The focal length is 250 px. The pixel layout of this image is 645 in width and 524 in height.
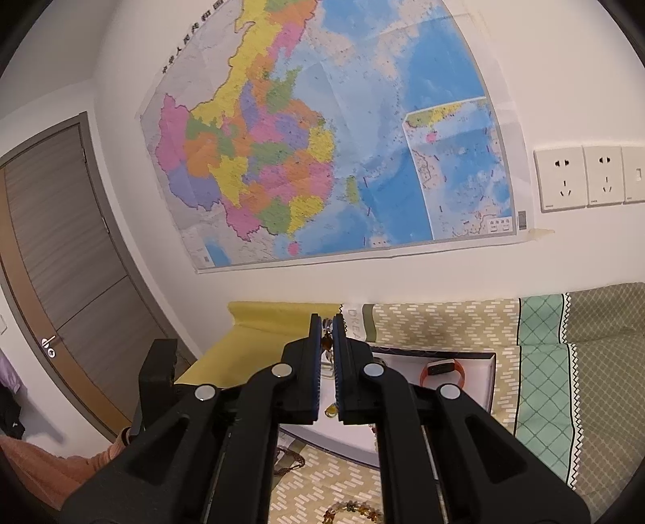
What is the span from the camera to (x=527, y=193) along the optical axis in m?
0.244

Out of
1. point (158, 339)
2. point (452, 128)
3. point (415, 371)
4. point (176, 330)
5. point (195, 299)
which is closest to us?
point (158, 339)

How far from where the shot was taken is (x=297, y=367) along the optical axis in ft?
0.274

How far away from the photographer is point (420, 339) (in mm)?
415

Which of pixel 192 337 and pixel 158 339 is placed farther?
pixel 192 337

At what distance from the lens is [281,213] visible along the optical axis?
0.481 m

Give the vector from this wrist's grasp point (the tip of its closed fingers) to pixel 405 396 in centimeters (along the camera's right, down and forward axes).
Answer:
(2.3, 0.4, -6.6)

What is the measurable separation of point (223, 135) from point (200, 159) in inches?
4.52

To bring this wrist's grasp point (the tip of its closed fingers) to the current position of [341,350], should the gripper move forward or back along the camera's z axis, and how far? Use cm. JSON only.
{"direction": "back", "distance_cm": 3.7}

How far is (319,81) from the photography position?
30.7 centimetres

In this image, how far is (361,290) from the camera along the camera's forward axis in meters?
0.476

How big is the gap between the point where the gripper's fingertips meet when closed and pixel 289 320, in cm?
48.0

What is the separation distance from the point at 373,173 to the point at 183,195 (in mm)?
576

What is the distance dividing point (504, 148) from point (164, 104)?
2.596 feet

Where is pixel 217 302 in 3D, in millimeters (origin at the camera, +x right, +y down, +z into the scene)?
(-401, 160, 854)

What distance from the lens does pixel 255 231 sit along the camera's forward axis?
54.5 centimetres

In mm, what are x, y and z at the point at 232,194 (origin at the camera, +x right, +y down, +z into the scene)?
(-210, -147, 523)

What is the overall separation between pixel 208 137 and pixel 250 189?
0.171 m

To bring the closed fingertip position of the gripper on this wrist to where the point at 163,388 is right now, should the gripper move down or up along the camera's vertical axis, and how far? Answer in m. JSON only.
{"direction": "down", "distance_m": 0.072}

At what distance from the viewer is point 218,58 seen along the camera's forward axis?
1.153 feet

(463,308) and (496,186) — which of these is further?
(463,308)

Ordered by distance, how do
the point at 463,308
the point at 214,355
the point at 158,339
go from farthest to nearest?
the point at 214,355 → the point at 463,308 → the point at 158,339

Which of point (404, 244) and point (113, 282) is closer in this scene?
point (404, 244)

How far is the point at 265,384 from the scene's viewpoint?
0.070 metres

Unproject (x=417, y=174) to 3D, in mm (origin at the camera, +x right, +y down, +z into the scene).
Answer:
(130, -119, 320)

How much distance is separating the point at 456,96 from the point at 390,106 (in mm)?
94

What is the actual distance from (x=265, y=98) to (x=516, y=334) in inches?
23.20
